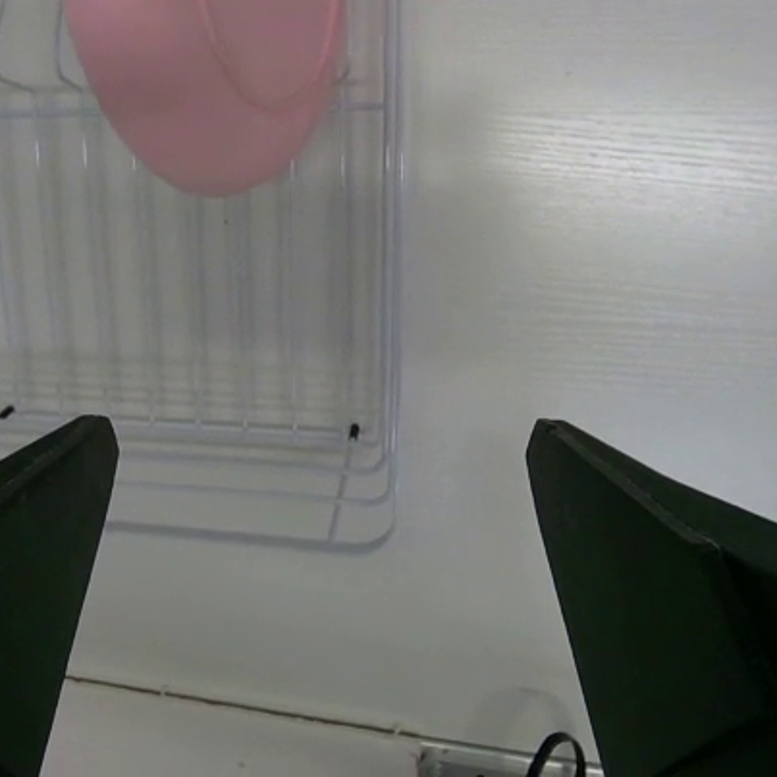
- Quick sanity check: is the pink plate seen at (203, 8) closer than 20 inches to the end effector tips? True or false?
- True.
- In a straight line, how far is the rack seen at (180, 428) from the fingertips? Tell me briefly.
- I estimate 14.1 inches.
